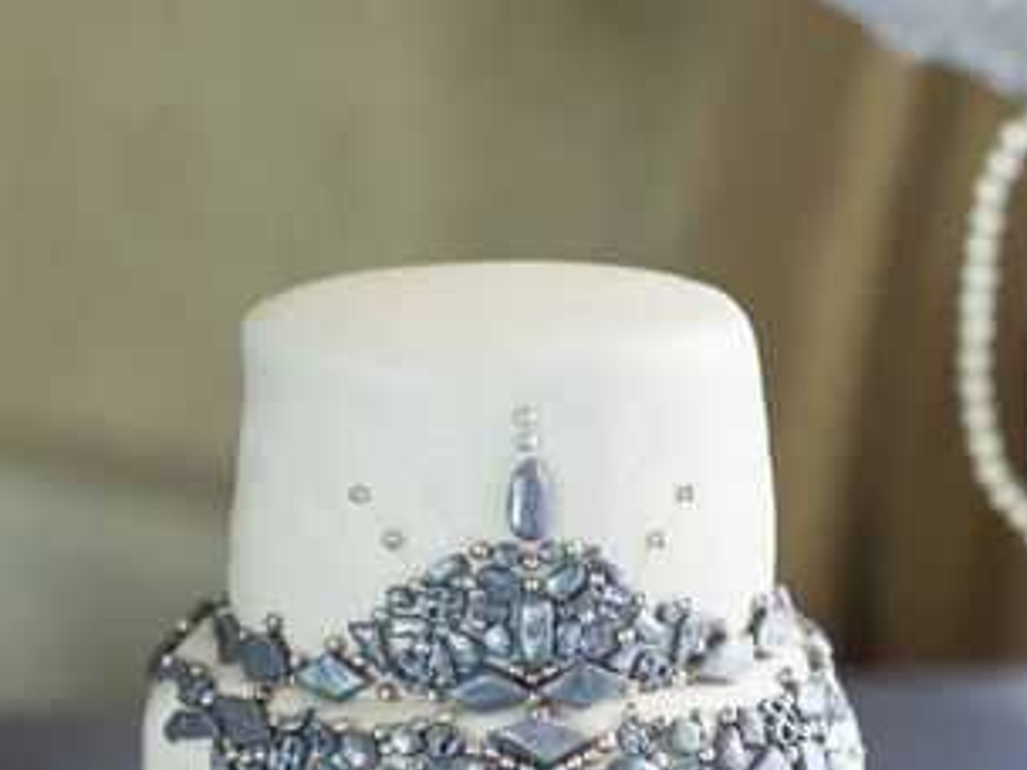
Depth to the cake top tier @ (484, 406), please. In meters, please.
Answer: 1.098 meters
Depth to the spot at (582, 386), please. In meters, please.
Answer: 1.100 meters
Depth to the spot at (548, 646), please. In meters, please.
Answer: 1.103 meters
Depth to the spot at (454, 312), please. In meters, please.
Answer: 1.124 meters
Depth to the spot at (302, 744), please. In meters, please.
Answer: 1.116 meters
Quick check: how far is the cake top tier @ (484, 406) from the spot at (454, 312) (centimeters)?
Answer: 3.9 centimeters
